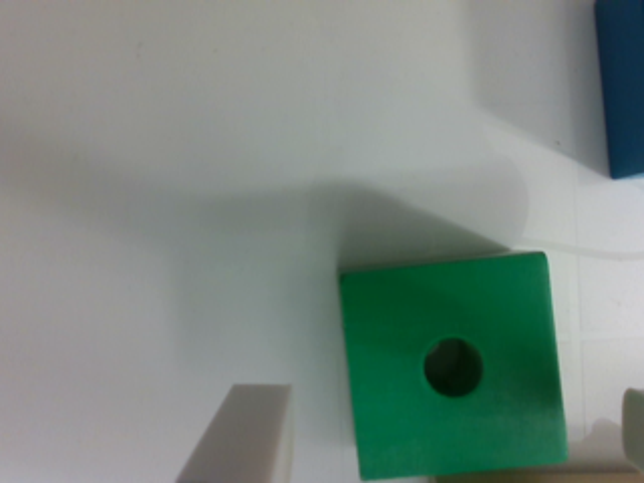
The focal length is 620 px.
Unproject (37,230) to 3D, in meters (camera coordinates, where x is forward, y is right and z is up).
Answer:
(0.206, -0.095, 0.003)

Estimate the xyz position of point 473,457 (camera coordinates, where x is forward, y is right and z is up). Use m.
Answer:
(0.177, 0.043, -0.062)

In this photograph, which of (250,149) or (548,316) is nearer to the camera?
(548,316)

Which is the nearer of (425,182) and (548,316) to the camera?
(548,316)

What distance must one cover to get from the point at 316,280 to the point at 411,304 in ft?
0.134

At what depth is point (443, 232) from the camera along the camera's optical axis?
0.676 ft

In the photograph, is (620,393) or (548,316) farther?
(620,393)

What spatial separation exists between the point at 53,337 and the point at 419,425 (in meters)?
0.122

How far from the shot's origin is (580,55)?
0.674 ft

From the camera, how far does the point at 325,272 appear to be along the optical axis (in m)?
0.206

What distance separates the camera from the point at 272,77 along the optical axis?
0.206m

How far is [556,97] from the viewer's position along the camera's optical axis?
0.206 meters

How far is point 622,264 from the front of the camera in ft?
0.676

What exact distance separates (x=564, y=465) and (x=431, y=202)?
0.320 ft

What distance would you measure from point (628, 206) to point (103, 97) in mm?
177

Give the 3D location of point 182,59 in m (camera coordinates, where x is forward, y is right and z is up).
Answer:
(0.206, -0.047, 0.060)

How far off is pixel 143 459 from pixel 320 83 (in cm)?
13.8

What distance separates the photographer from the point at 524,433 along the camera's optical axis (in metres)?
0.176

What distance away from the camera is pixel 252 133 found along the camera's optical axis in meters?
0.206

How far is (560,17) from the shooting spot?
205mm

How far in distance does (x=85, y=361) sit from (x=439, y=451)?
0.117 metres
